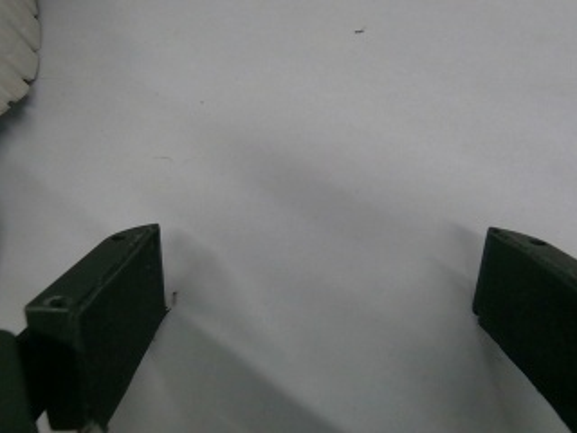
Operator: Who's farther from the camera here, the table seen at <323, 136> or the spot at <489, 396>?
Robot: table seen at <323, 136>
